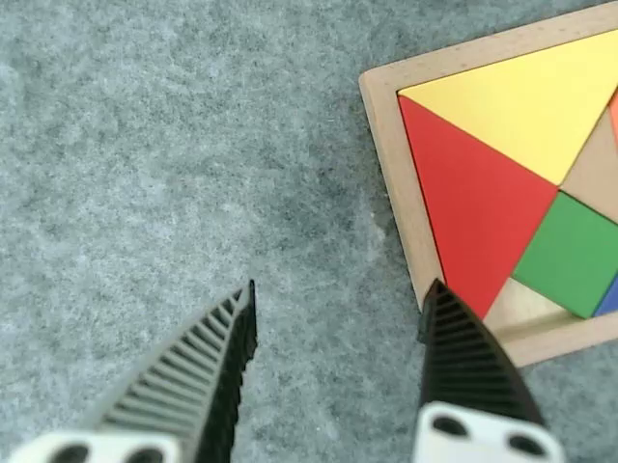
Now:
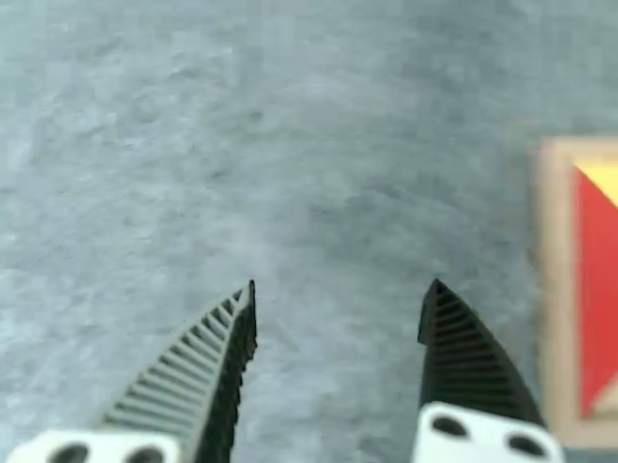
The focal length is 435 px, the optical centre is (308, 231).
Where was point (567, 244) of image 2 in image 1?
[408, 178]
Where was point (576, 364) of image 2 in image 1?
hidden
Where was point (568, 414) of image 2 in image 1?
hidden
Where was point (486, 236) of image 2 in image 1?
[330, 192]
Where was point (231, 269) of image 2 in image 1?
[78, 295]
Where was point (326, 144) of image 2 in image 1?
[138, 139]
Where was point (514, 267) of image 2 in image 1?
[367, 216]
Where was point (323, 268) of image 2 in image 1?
[173, 269]
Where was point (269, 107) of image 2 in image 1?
[67, 117]
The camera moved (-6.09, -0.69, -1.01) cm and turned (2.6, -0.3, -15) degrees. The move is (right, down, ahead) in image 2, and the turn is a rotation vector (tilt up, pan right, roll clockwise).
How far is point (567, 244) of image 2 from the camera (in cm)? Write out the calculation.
Match in image 1: (408, 178)
Lens distortion: small
Corrected for the turn = (408, 178) rotated by (-2.6, 0.3, 15) degrees = (418, 226)
Parallax in x = 418 − 567 = -149 px
Pixels from centre = 418 − 308 = 110 px
Depth = (focal length × move right − pixels from centre × move ahead) ÷ parallax = (435 × (-6.09) − 110 × (-1.01)) ÷ (-149) = (-2649.15 − (-111.1)) ÷ (-149) = -2538.05 ÷ (-149) = 17.0 cm
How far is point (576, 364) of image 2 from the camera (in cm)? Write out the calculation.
Match in image 1: hidden, so can't triangulate
Depth ≈ 17.4 cm
